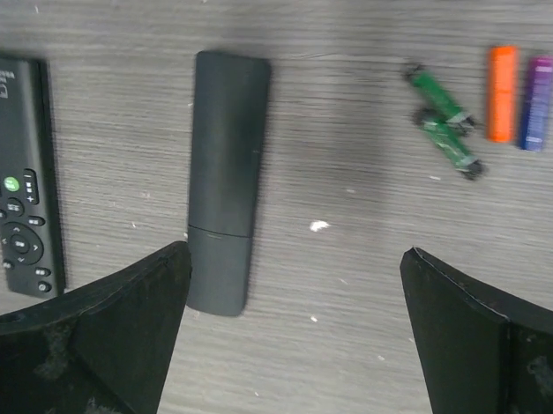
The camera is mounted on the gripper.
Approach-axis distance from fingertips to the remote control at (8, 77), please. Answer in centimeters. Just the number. 10.4
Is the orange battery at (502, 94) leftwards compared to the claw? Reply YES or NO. NO
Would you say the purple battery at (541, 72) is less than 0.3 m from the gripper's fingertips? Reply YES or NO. YES
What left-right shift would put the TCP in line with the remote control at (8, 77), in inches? 6.2 to the left
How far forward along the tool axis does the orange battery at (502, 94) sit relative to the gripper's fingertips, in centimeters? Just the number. 7.2
